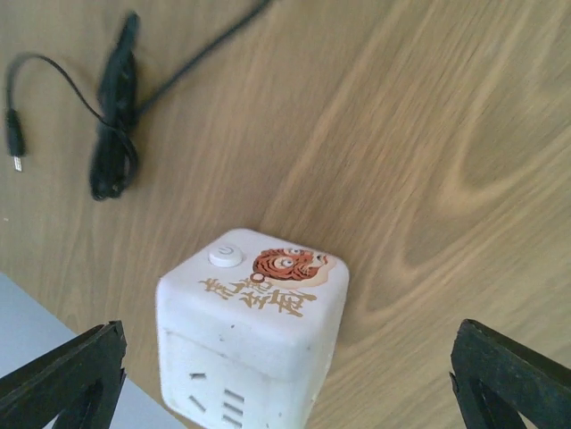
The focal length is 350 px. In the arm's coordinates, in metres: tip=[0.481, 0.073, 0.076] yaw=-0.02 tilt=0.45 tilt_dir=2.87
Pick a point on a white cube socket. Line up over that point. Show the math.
White cube socket: at (251, 310)
Spot straight below the gripper: (300, 324)
Offset right in the image ≈ -0.015 m
Offset up in the image ≈ 0.002 m
Image right, in the arm's axes = (cos(yaw), sin(yaw)) = (cos(-0.02), sin(-0.02)) = (1.000, -0.020)
Image up, in the arm's axes = (-sin(yaw), cos(yaw)) = (0.020, 1.000)
Move = offset right × image right + offset up × image up = -0.015 × (1.000, -0.020) + 0.002 × (0.020, 1.000) = (-0.015, 0.002) m
Target = tip + move = (0.481, 0.073) + (-0.015, 0.002) = (0.466, 0.075) m
Distance to move = √((-0.015)² + 0.002²) = 0.015 m
Lined up before moving (within 0.02 m)? 0.015 < 0.02, so yes
